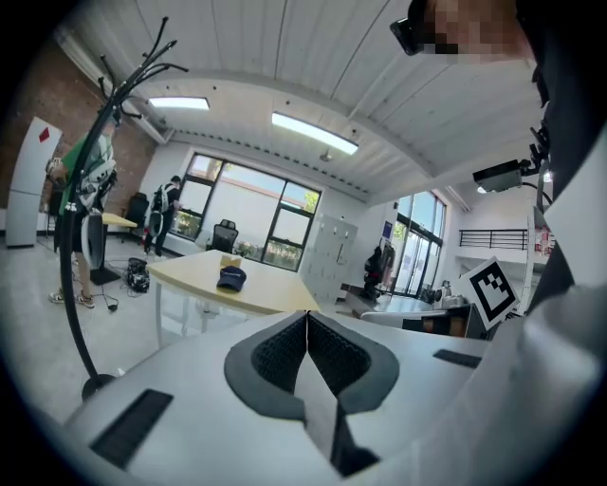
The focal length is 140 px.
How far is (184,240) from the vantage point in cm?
277.2

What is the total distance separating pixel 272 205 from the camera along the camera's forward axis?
3.42 m

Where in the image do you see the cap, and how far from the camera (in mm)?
(231, 278), 707 mm

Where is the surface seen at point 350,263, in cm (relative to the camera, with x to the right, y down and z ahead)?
(116.4, 59.4, 360.0)

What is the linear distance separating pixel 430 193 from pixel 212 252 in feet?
23.90

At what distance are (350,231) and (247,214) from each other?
2.44m

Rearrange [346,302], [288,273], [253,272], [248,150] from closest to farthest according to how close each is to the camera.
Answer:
[253,272], [288,273], [248,150], [346,302]

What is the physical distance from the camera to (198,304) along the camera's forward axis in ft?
4.79

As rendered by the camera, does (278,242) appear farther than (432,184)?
Yes

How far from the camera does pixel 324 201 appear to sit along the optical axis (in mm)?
3454

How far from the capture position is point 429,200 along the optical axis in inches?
184.06

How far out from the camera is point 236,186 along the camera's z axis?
321.0 centimetres

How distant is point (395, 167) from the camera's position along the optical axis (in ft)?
7.09

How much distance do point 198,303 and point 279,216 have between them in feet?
8.27

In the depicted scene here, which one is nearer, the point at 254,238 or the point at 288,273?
the point at 288,273

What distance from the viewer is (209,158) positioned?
2978 mm

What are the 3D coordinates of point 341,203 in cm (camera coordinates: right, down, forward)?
(92.8, -94.3, 353.9)

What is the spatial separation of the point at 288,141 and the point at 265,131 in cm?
48.5
